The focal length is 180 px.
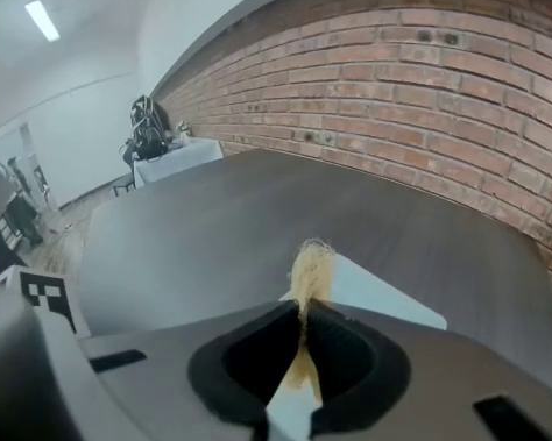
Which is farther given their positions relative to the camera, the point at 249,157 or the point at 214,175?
the point at 249,157

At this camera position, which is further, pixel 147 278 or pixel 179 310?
pixel 147 278

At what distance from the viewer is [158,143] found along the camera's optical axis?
1.019 meters

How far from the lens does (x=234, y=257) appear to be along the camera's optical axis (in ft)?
0.942

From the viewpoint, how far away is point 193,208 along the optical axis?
0.426 m

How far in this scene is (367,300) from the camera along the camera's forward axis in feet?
0.630

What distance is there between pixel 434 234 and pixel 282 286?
32.1cm

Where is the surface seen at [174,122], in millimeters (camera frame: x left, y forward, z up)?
(1333, 1948, 1220)

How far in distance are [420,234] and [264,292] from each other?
0.314m

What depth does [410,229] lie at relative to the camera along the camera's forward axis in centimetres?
29.2

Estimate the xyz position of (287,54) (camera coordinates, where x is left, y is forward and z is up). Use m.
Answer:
(-0.020, 0.531, 0.657)

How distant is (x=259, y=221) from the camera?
0.361 m

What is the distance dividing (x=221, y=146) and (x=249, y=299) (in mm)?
1239

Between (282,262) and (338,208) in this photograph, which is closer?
(282,262)

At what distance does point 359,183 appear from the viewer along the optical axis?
0.471 metres

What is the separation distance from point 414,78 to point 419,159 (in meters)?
0.232

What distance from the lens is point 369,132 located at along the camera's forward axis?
46.6cm

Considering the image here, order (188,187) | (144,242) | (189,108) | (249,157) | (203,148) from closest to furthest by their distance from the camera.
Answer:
(144,242), (188,187), (249,157), (203,148), (189,108)

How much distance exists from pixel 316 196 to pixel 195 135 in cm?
161.5

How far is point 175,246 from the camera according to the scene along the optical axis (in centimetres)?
32.0

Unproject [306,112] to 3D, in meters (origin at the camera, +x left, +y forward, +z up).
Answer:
(-0.109, 0.602, 0.419)

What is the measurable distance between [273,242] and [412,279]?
0.772ft

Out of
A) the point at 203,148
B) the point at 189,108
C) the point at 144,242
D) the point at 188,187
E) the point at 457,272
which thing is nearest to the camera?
the point at 457,272
